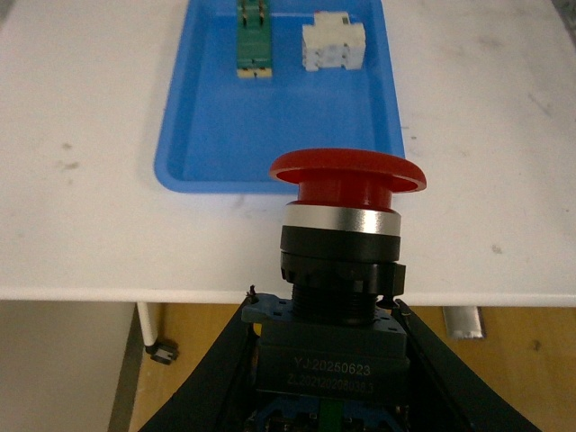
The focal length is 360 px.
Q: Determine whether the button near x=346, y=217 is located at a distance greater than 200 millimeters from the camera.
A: No
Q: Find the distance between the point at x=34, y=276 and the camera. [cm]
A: 35.5 centimeters, roughly.
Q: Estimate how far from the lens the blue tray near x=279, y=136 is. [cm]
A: Roughly 42.1 centimeters from the viewpoint.
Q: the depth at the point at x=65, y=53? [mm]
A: About 488 millimeters from the camera.
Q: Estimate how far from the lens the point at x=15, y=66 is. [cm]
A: Somewhere near 47.9 centimeters.
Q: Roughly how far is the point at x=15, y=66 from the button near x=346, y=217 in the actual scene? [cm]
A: roughly 59.0 centimeters
